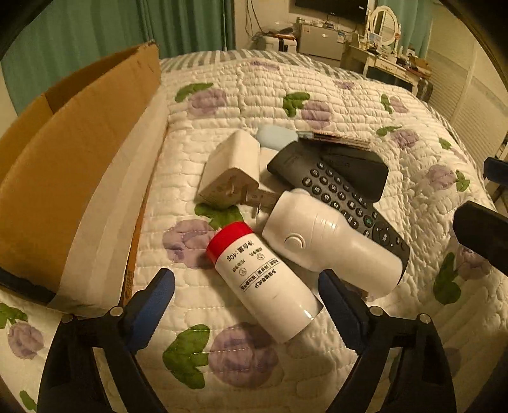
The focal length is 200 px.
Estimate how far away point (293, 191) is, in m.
0.137
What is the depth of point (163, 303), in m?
0.089
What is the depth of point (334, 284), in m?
0.087
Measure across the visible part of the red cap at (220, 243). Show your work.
Real span ≈ 3.2 cm
Edge pixels: (207, 255), (246, 224)
Span in pixels = √((246 - 207)² + (255 - 224)²) = 50 px
